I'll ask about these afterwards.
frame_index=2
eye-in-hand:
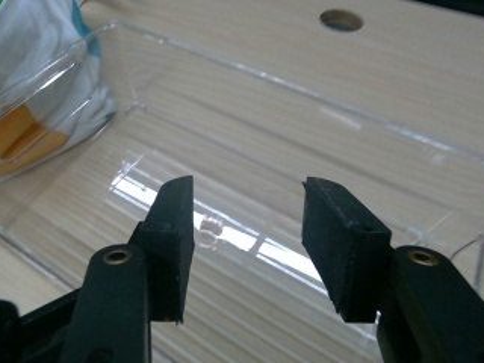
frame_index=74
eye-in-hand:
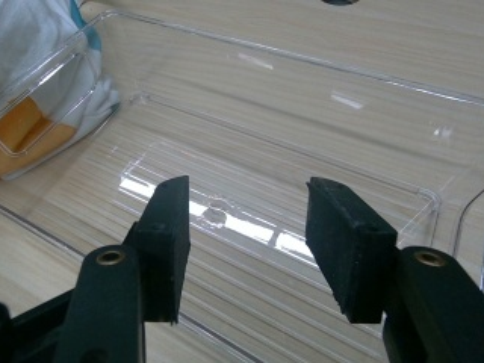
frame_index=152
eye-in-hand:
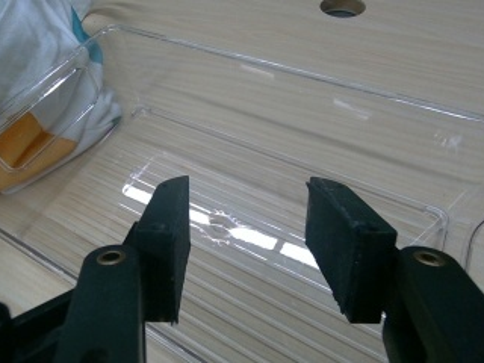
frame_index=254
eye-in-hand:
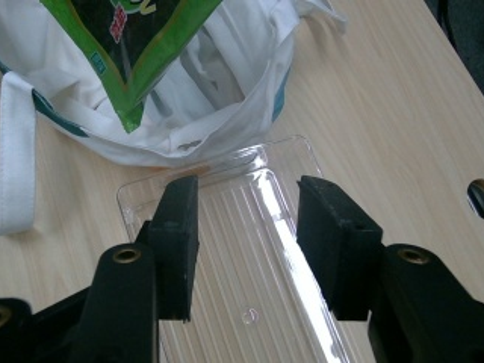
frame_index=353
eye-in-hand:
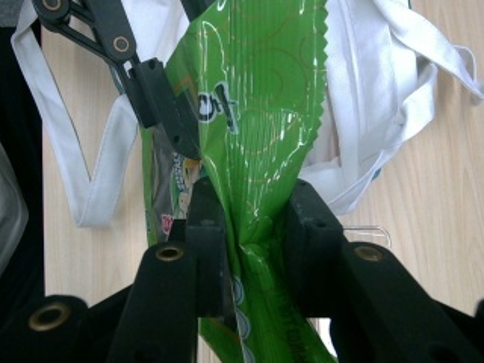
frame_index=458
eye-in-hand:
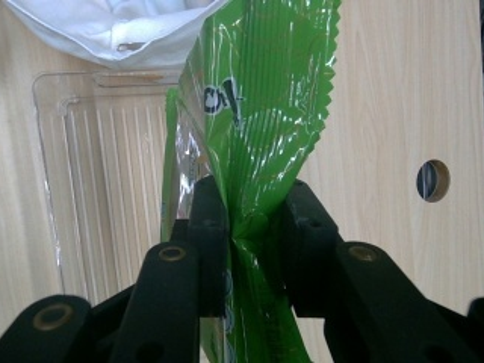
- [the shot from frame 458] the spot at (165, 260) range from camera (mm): 67
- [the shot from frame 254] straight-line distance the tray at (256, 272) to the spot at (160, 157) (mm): 148
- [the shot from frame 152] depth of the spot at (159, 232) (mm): 72
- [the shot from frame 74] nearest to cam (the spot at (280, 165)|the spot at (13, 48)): spot at (13, 48)
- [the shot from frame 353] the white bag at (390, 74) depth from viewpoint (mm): 263
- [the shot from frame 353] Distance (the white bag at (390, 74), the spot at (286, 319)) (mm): 241
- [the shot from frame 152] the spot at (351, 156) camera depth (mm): 252
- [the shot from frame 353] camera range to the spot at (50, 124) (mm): 297
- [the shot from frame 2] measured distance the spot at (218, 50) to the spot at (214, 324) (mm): 266
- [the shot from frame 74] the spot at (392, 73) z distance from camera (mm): 300
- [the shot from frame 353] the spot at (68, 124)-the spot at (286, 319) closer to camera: spot at (286, 319)
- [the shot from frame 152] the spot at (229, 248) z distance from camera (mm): 212
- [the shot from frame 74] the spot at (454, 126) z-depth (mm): 264
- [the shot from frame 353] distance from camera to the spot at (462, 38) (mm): 375
